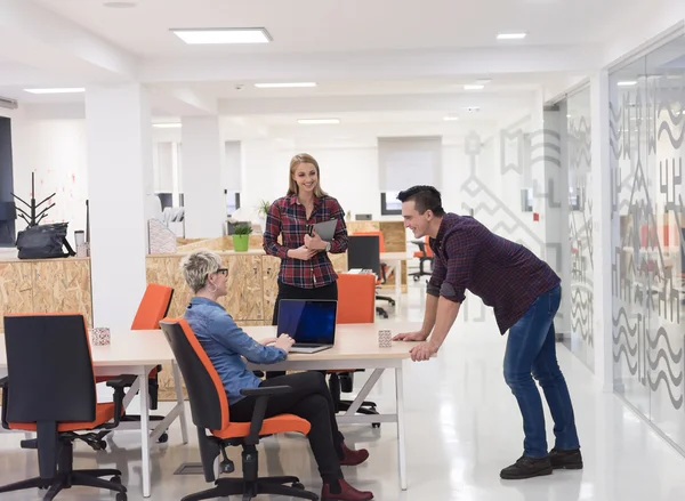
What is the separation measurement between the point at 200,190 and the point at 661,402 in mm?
6632

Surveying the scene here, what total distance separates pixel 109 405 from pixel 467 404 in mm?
2943

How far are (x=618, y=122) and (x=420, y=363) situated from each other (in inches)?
112

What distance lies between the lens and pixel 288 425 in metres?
4.23

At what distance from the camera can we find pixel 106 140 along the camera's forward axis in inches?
293

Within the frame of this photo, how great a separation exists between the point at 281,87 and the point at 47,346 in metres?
6.05

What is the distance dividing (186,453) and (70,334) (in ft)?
4.95

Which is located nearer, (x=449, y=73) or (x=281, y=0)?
(x=281, y=0)

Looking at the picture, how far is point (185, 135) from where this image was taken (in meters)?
11.0

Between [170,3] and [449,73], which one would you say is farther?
[449,73]

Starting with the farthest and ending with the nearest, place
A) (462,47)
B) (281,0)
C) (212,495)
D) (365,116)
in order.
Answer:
(365,116) → (462,47) → (281,0) → (212,495)

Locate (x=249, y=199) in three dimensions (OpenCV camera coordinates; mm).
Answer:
(-1686, -931, 16484)

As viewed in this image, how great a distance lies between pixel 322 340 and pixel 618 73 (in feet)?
11.4

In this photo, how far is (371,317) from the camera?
5.83m

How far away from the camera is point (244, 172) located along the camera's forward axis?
656 inches

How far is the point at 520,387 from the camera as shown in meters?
4.79

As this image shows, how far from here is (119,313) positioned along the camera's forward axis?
747 cm

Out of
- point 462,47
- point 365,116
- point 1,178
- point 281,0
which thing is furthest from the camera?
point 365,116

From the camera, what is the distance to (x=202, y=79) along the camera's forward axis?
7.37 m

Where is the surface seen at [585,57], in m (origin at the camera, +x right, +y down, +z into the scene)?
(1.89, -1.50, 7.07)

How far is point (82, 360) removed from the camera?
4.34 meters

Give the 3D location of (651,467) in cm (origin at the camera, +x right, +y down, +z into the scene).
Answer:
(172, 121, 507)
